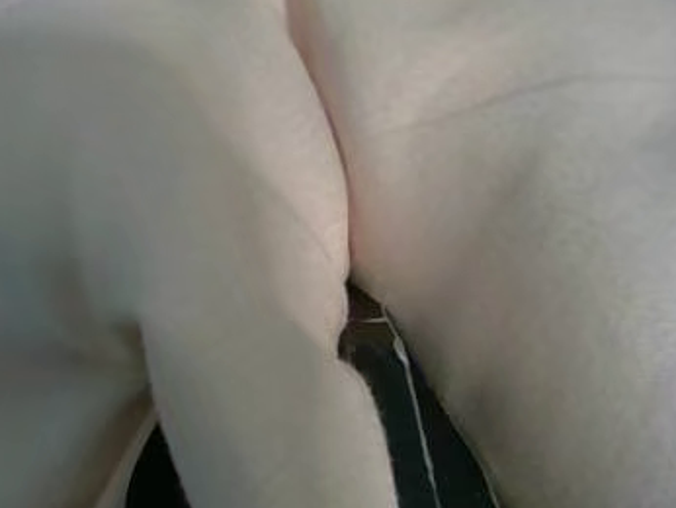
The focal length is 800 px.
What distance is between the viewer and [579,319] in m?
0.074

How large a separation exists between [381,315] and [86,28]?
1.88 inches

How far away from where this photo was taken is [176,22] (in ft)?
0.297

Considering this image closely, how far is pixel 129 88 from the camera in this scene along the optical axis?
8.3 centimetres

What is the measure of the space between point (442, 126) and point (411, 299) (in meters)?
0.020

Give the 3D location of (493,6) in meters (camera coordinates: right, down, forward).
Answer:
(0.019, -0.031, 0.101)

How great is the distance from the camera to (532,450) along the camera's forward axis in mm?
75

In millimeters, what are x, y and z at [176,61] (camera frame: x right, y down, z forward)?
(-18, -21, 85)

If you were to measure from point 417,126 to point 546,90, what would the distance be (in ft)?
0.048

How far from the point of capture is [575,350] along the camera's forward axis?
73mm

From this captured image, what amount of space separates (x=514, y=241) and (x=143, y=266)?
36 millimetres

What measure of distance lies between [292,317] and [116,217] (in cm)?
2.1

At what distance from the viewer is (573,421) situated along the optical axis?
72mm

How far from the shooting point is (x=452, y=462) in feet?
0.238

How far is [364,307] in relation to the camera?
0.293 feet

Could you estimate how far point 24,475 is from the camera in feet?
0.376

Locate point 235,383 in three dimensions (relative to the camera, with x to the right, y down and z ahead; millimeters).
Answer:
(-8, 10, 64)
